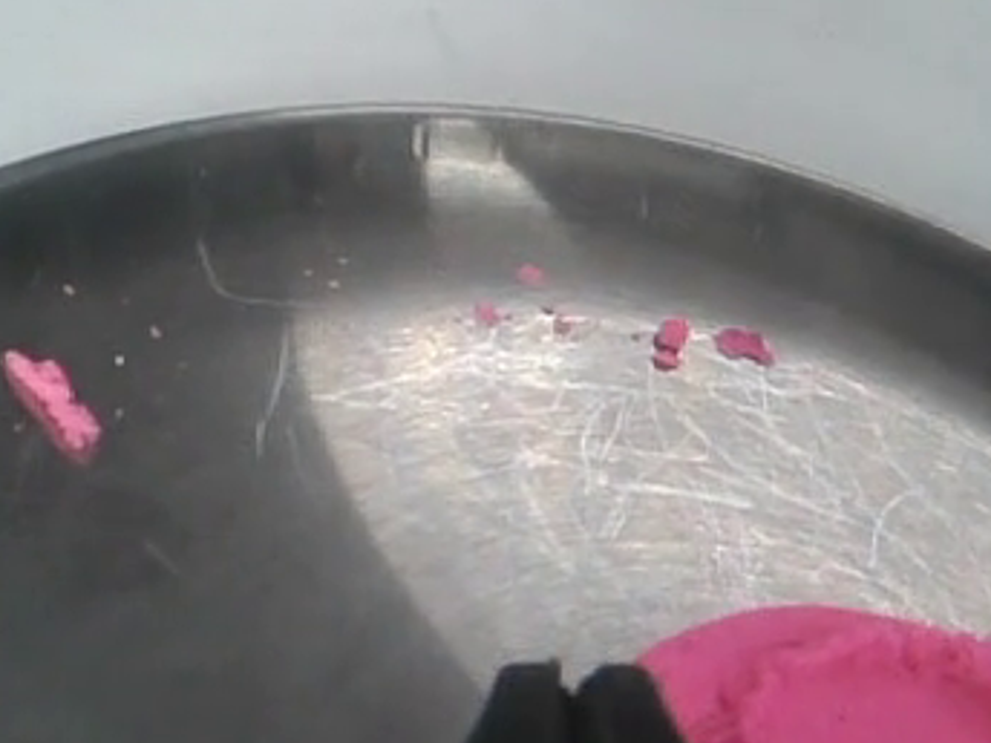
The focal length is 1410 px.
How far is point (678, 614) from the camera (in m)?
0.181
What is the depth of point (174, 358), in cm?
17.9
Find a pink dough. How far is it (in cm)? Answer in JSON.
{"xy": [38, 384], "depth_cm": 16.7}
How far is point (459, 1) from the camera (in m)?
0.268
